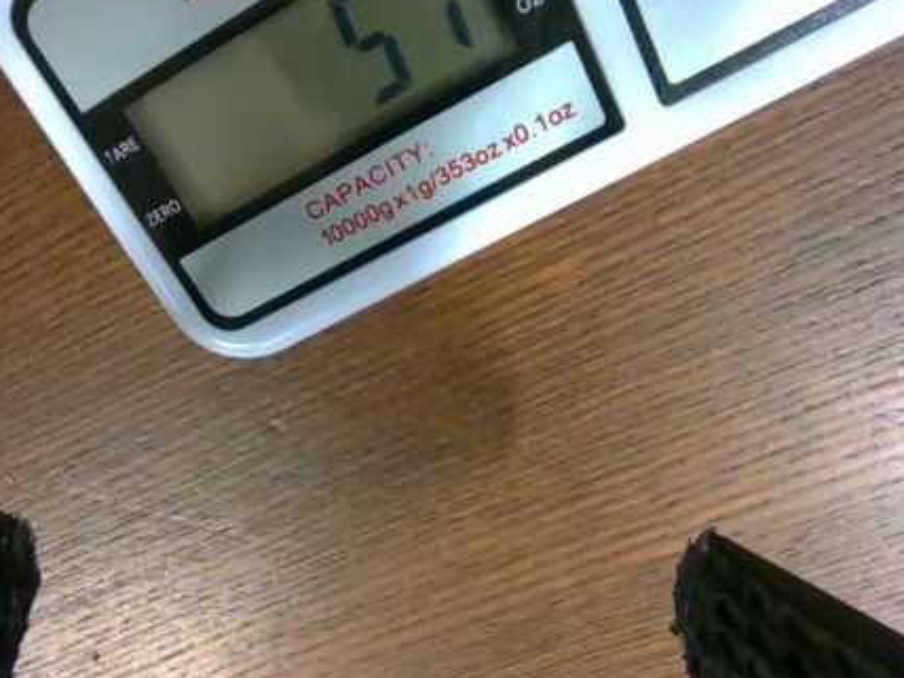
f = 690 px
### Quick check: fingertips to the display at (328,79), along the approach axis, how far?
~2.9 cm

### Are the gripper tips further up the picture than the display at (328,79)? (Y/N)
N

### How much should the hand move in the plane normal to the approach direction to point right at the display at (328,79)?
left: 0.5 cm, up: 6.1 cm

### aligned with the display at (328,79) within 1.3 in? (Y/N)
N

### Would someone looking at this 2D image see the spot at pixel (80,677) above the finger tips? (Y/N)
N

